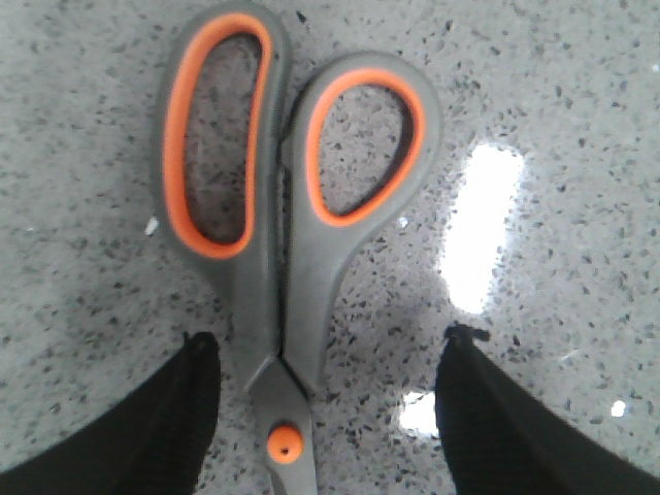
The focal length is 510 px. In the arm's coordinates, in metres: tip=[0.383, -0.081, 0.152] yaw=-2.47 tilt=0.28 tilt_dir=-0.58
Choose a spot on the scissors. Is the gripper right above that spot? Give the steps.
Scissors: at (278, 351)
Going straight down, the gripper lands at: (335, 334)
Error right in the picture: about -0.016 m
Error up in the picture: about -0.005 m
Picture right, in the arm's axes = (cos(yaw), sin(yaw)) = (cos(-2.47), sin(-2.47)) = (-0.783, -0.622)
Picture up, in the arm's axes = (-sin(yaw), cos(yaw)) = (0.622, -0.783)
Move = error right * picture right + error up * picture up = -0.016 * (-0.783, -0.622) + (-0.005) * (0.622, -0.783) = (0.009, 0.014) m
New position = tip + move = (0.383, -0.081) + (0.009, 0.014) = (0.392, -0.067) m
Length of the move = sqrt(0.009^2 + 0.014^2) = 0.017 m
Lined up (within 0.02 m)? 0.017 < 0.02, so yes
